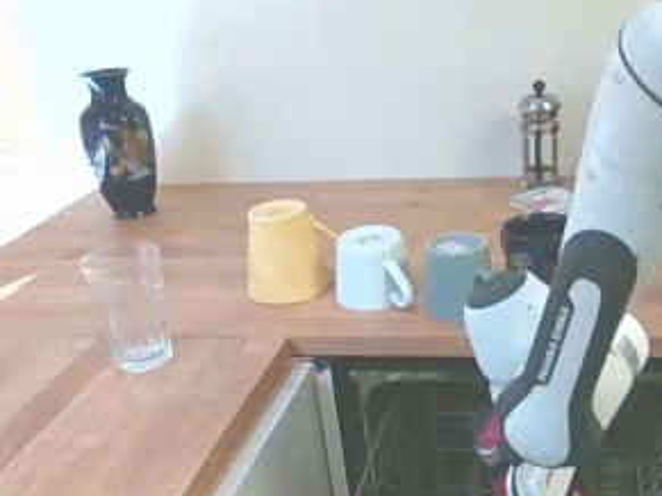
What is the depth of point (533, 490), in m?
0.909
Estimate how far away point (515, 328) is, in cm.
87.5
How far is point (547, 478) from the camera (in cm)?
94.4
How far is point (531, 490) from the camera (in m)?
0.909
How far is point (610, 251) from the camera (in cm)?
70.6
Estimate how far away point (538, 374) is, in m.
0.787
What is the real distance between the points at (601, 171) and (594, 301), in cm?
10.3
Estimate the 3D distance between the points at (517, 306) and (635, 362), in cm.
12.3
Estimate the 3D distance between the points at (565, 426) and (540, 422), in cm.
2.3
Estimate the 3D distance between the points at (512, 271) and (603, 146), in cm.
20.7
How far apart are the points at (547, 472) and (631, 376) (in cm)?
17.1
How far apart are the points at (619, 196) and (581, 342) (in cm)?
12.7
